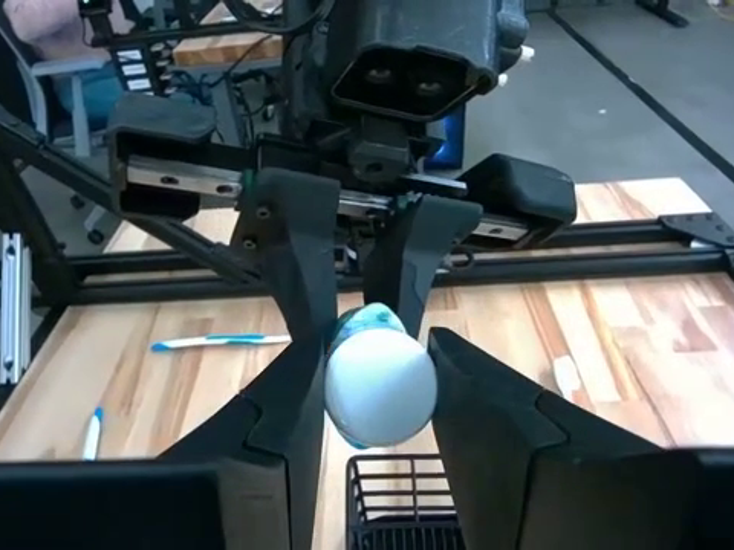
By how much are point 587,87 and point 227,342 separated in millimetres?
3066

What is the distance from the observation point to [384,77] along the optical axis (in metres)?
0.16

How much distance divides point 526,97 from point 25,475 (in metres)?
3.21

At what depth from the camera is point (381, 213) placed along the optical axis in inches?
8.34

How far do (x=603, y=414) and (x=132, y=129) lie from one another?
405mm

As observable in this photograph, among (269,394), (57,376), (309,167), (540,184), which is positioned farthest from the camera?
(57,376)

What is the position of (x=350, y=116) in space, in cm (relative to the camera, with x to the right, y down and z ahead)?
(-0.6, -6.1, 19.1)

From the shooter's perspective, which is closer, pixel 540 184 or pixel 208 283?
pixel 540 184

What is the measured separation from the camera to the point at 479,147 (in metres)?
2.51

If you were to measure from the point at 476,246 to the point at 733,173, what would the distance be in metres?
2.45

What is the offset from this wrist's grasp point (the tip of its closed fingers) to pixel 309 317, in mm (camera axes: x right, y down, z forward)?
(-25, -2, 72)

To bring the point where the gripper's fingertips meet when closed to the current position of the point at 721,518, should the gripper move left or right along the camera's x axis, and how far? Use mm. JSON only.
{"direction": "right", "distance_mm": 22}

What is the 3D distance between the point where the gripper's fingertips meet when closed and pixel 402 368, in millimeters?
16

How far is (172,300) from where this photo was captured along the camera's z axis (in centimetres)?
55.2

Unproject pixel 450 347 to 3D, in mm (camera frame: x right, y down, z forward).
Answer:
(15, 13, 93)

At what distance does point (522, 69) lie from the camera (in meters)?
3.25

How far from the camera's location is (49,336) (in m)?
0.52

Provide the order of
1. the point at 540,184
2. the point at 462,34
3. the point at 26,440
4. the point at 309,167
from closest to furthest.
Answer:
the point at 462,34 → the point at 309,167 → the point at 540,184 → the point at 26,440

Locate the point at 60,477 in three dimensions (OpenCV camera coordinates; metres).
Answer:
(-0.021, 0.014, 0.033)

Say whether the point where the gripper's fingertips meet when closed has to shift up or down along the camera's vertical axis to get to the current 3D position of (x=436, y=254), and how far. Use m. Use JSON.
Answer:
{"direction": "up", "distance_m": 0.026}

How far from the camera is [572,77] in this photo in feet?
10.12

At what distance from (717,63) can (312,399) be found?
384.2 cm

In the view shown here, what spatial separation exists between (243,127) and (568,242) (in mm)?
1245

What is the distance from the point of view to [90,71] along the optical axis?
164.8 centimetres

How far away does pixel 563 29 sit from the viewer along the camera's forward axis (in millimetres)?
3784

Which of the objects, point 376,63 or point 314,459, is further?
point 376,63

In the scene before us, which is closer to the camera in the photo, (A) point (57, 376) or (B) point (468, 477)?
(B) point (468, 477)
